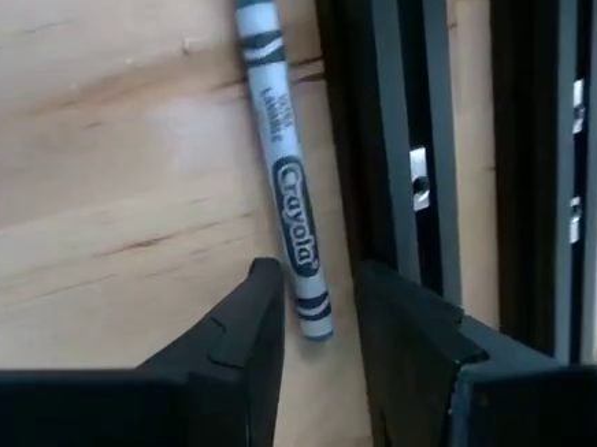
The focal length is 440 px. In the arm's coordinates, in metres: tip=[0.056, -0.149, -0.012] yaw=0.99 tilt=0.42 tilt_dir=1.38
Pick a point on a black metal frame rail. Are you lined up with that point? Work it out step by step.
Black metal frame rail: at (378, 118)
Where the gripper would land: (327, 276)
Offset right in the picture ≈ 0.007 m
Offset up in the picture ≈ 0.038 m
Picture right, in the arm's axes = (cos(yaw), sin(yaw)) = (cos(0.99), sin(0.99)) = (0.549, 0.836)
Picture up, in the arm's axes = (-sin(yaw), cos(yaw)) = (-0.836, 0.549)
Move = offset right × picture right + offset up × picture up = 0.007 × (0.549, 0.836) + 0.038 × (-0.836, 0.549) = (-0.028, 0.027) m
Target = tip + move = (0.056, -0.149) + (-0.028, 0.027) = (0.028, -0.122) m
Distance to move = √((-0.028)² + 0.027²) = 0.039 m
Lined up (within 0.02 m)? 0.039 ≥ 0.02, so no
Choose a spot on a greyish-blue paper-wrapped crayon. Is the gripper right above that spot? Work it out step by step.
Greyish-blue paper-wrapped crayon: at (277, 160)
Where the gripper would land: (327, 276)
Offset right in the picture ≈ -0.014 m
Offset up in the picture ≈ 0.029 m
Picture right, in the arm's axes = (cos(yaw), sin(yaw)) = (cos(0.99), sin(0.99)) = (0.549, 0.836)
Picture up, in the arm's axes = (-sin(yaw), cos(yaw)) = (-0.836, 0.549)
Move = offset right × picture right + offset up × picture up = -0.014 × (0.549, 0.836) + 0.029 × (-0.836, 0.549) = (-0.032, 0.004) m
Target = tip + move = (0.056, -0.149) + (-0.032, 0.004) = (0.024, -0.145) m
Distance to move = √((-0.032)² + 0.004²) = 0.032 m
Lined up (within 0.02 m)? 0.032 ≥ 0.02, so no
